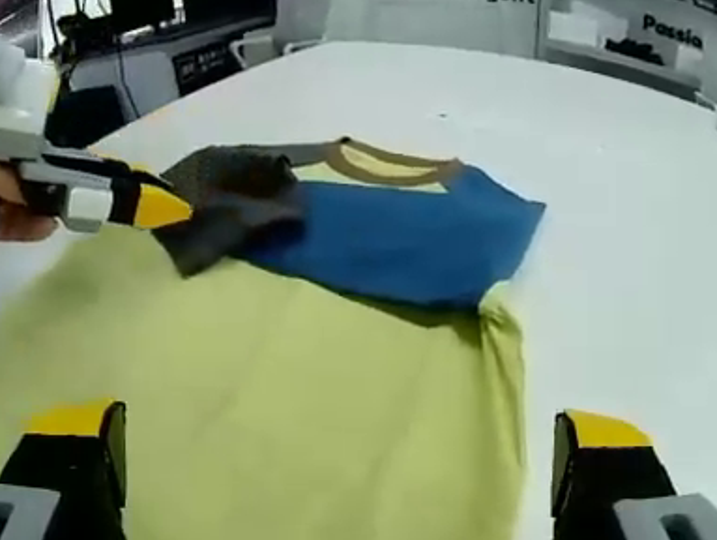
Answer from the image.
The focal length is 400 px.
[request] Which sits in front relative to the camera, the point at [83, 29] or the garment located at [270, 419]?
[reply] the garment located at [270, 419]
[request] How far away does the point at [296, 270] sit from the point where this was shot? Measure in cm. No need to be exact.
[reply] 25 centimeters
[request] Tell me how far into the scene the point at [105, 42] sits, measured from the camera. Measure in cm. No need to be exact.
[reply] 197 centimeters
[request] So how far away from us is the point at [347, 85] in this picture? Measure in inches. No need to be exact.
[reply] 24 inches
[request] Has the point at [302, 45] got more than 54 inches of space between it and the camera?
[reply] yes
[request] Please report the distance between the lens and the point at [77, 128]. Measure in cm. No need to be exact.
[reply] 198 centimeters
